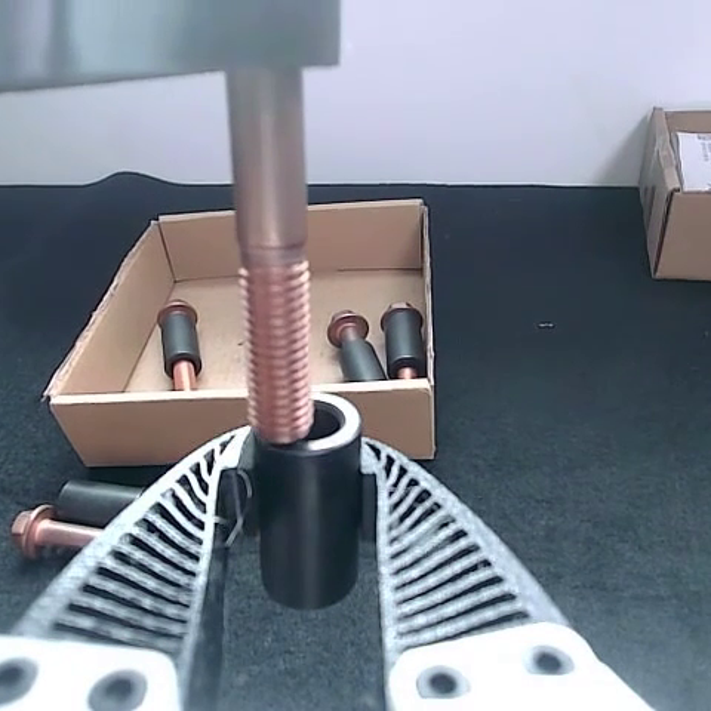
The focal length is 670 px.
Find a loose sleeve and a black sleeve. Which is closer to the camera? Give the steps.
Loose sleeve: pixel (97, 501), depth ~ 26.4 cm
Black sleeve: pixel (307, 519), depth ~ 11.6 cm
Compare the depths: 11.6 < 26.4
Answer: black sleeve
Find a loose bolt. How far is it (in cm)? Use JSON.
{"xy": [43, 528], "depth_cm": 26.4}
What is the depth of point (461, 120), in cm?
44.6
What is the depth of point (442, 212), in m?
0.455
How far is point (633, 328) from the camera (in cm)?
33.4
